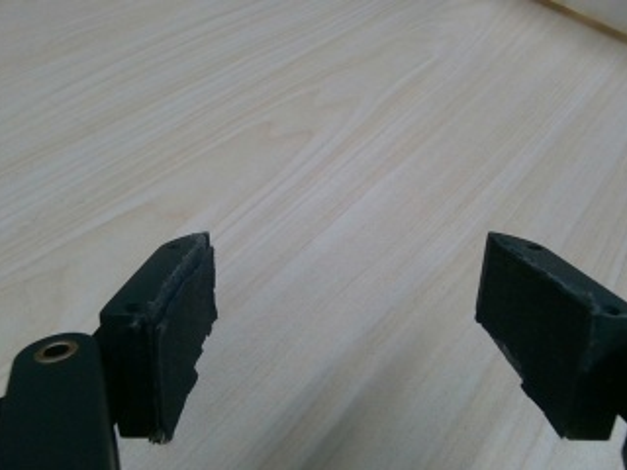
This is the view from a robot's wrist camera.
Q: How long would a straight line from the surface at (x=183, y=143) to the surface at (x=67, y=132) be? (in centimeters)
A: Best guess: 6.2 cm.
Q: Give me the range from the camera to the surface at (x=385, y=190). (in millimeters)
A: Depth: 202 mm.
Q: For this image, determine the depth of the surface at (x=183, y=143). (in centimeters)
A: Roughly 21.7 cm.
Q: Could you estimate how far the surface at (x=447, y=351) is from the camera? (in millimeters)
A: Its depth is about 154 mm.
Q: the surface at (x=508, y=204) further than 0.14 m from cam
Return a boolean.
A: true
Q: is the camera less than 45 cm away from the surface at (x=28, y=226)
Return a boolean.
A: true
